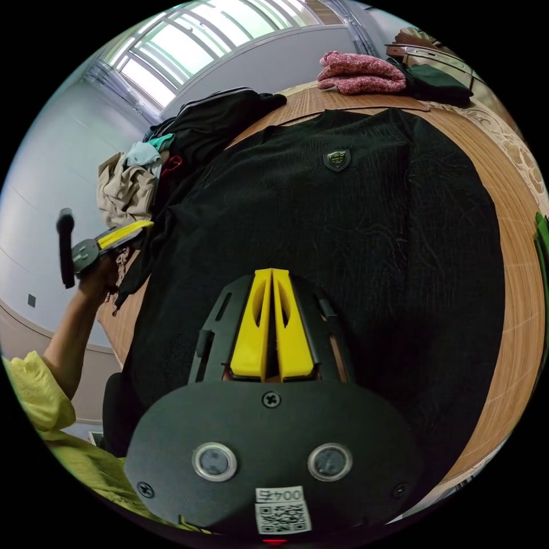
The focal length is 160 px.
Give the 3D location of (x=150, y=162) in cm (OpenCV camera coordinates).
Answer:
(-45.6, -43.2, 39.6)

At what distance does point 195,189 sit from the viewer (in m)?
0.431

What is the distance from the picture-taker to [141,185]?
417 mm

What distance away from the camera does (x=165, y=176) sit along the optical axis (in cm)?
45.3

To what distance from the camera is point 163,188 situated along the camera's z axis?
18.53 inches

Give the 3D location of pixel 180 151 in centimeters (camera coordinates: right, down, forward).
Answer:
(-36.5, -50.3, 45.5)

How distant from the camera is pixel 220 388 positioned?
0.047 metres

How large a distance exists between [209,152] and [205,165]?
5.4 cm

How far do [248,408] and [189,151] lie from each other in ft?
2.471

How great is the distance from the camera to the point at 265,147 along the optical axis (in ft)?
1.061

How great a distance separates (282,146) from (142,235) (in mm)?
629

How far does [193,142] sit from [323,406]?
791 mm

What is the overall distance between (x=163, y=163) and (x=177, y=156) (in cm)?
6.0

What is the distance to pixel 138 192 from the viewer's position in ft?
1.418

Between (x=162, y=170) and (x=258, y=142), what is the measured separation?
0.389 metres

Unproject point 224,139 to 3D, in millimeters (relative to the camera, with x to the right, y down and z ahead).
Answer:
(-194, -562, 488)

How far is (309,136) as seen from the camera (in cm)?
26.6

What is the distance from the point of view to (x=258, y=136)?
14.16 inches
